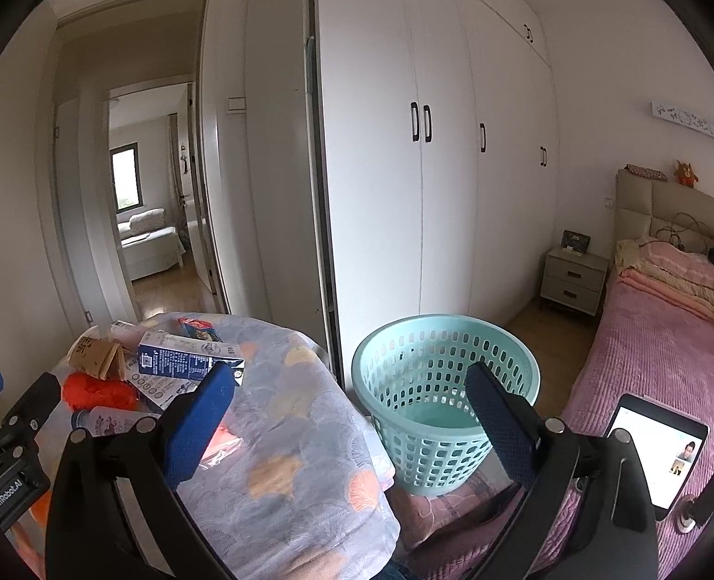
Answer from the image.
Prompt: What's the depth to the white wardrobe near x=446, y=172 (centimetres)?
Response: 87.9 centimeters

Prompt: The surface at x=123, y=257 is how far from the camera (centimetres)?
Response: 189.1 centimeters

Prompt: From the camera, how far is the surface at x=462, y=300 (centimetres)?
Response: 118.5 centimeters

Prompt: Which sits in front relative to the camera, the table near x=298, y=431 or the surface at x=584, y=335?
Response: the table near x=298, y=431

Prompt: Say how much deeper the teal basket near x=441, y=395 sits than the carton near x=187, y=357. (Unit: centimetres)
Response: 25.5 centimeters

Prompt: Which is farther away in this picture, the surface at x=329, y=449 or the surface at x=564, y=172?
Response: the surface at x=564, y=172

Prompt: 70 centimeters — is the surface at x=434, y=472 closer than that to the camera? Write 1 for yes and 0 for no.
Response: 1

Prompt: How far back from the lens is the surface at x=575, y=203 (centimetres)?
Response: 164.3 centimeters

